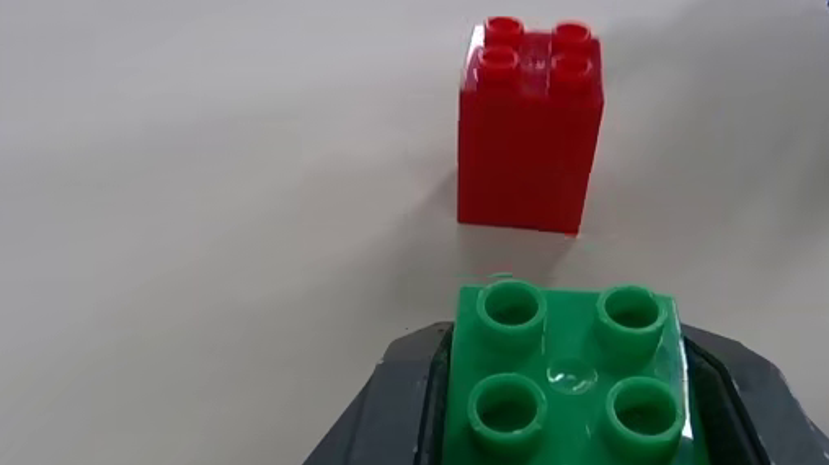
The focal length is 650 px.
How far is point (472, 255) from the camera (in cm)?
16.7
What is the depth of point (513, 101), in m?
0.144
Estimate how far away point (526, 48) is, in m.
0.154
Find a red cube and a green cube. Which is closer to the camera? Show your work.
Red cube: at (529, 119), depth ≈ 14.7 cm
Green cube: at (571, 434), depth ≈ 7.5 cm
Comparison: 7.5 < 14.7
Answer: green cube
